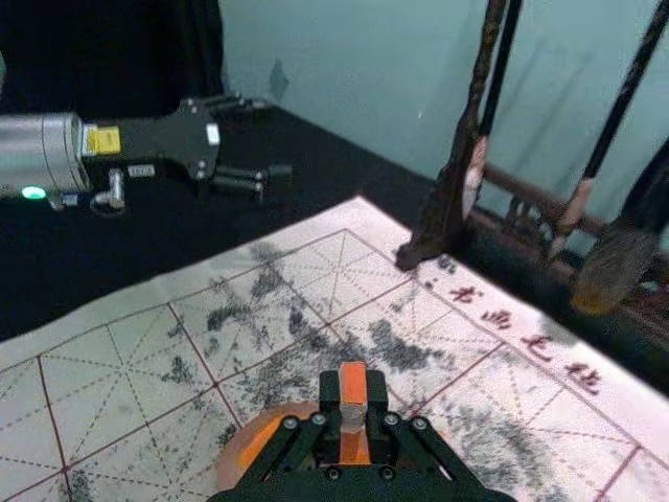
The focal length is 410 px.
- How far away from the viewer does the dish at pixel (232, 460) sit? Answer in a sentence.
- The camera is separated from the dish at pixel (232, 460) by 23.8 centimeters.
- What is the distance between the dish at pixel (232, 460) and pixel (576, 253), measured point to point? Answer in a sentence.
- A string stretched from the dish at pixel (232, 460) to pixel (576, 253) would measure 36.4 centimeters.
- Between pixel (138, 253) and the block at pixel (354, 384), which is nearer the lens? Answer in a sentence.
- Of the block at pixel (354, 384) and pixel (138, 253), nearest the camera position is the block at pixel (354, 384).
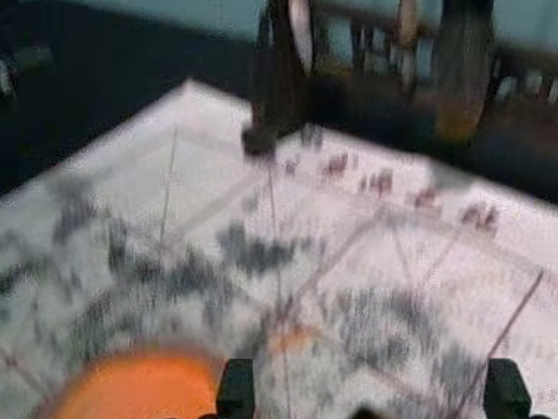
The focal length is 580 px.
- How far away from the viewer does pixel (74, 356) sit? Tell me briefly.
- The camera is separated from pixel (74, 356) by 30.9 centimeters.
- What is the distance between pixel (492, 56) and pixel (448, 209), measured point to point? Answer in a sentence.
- A string stretched from pixel (492, 56) to pixel (448, 209) would measure 10.0 centimeters.
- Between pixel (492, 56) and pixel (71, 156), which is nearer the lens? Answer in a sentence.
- Of pixel (71, 156) and pixel (492, 56), nearest the camera position is pixel (492, 56).
